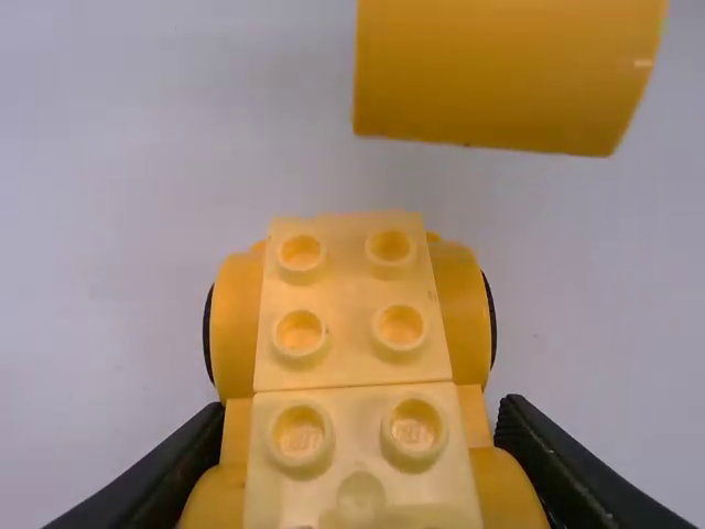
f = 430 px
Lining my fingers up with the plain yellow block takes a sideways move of 1.4cm right.
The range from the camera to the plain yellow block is 4.8cm.
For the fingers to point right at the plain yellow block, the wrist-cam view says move up.
